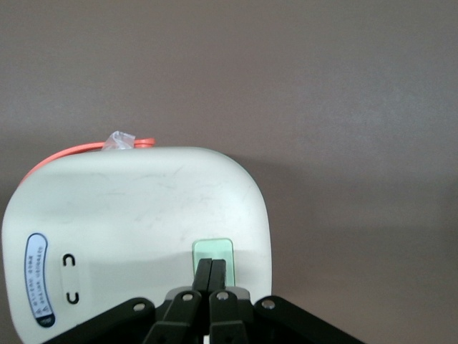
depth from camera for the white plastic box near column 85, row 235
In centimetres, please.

17.9 cm

